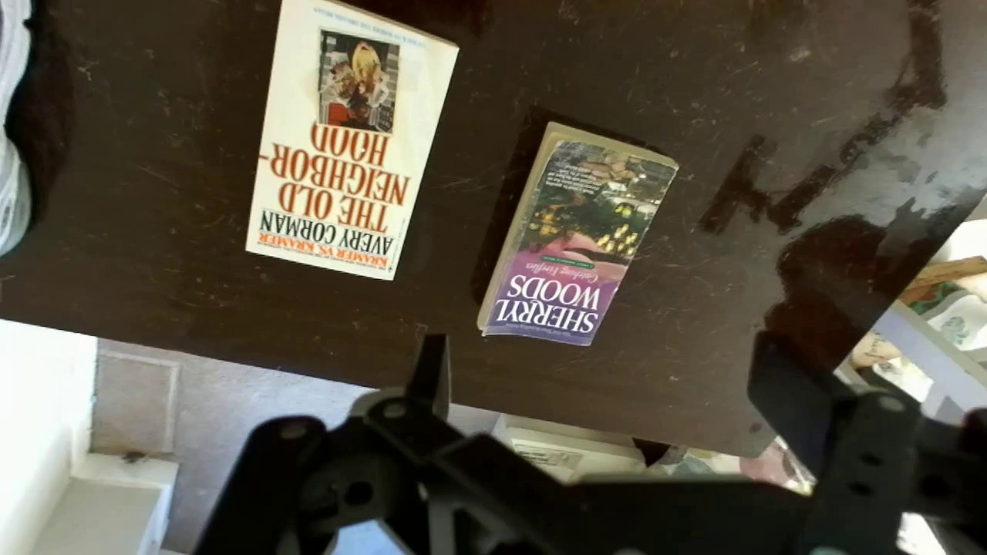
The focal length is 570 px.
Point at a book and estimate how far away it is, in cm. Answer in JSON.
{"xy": [597, 179], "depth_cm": 40.1}
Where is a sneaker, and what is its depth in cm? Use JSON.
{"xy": [11, 64], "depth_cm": 32.0}
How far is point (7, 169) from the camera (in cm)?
34.3
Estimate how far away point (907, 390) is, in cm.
73.9
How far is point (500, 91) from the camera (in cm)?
39.3
